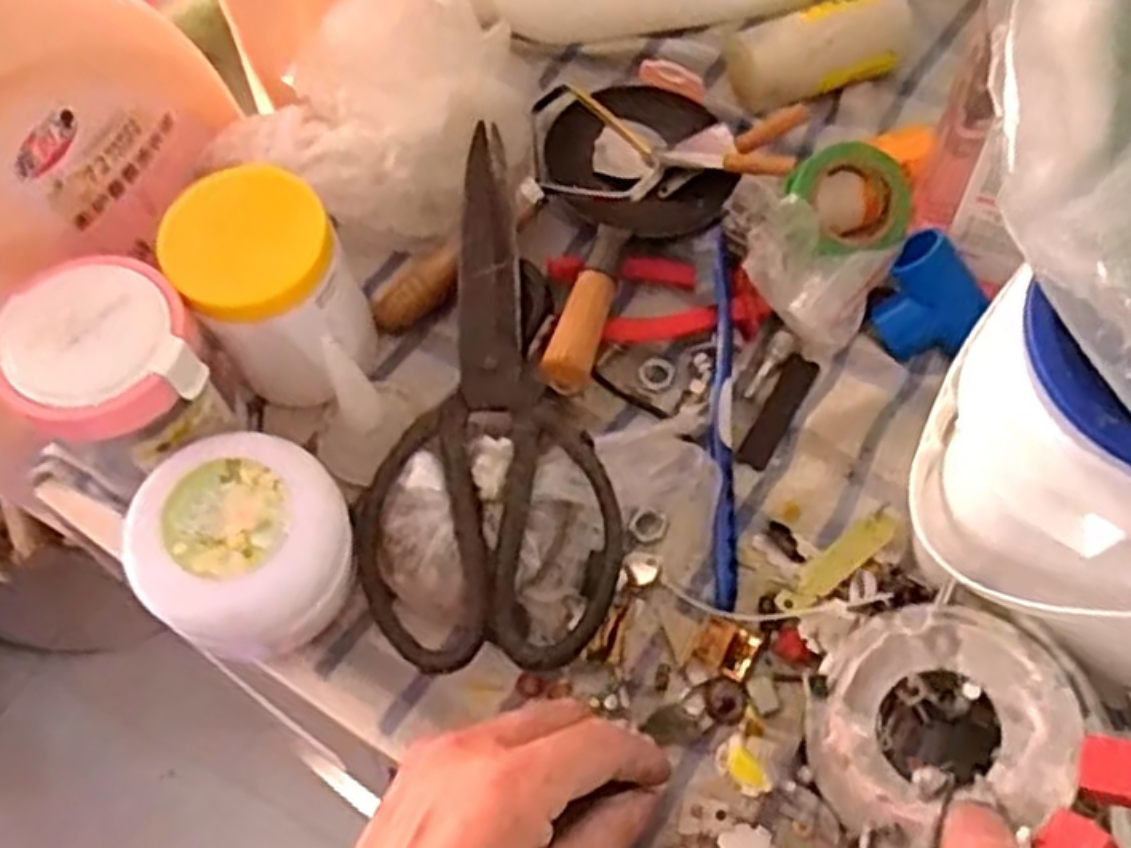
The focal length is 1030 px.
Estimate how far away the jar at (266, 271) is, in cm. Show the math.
Opposite edges: (208, 174), (363, 377)
True size across the line of sight ≈ 11.3 cm
Size in pixels = √((363 - 208)² + (377 - 174)²) = 255 px
Distance = focal length × true size / size in pixels = 1030 × 11.3 / 255 = 45.6 cm
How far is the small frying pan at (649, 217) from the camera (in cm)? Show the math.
Opposite edges: (569, 85), (577, 393)
True size across the line of sight ≈ 15.7 cm
Size in pixels = √((577 - 569)² + (393 - 85)²) = 308 px
Distance = focal length × true size / size in pixels = 1030 × 15.7 / 308 = 52.5 cm
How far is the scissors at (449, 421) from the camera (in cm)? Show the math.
Opposite edges: (466, 159), (612, 603)
True size across the line of sight ≈ 21.6 cm
Size in pixels = √((612 - 466)² + (603 - 159)²) = 467 px
Distance = focal length × true size / size in pixels = 1030 × 21.6 / 467 = 47.6 cm
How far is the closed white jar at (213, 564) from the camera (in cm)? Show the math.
Opposite edges: (120, 549), (352, 547)
True size across the line of sight ≈ 9.7 cm
Size in pixels = √((352 - 120)² + (549 - 547)²) = 232 px
Distance = focal length × true size / size in pixels = 1030 × 9.7 / 232 = 43.1 cm
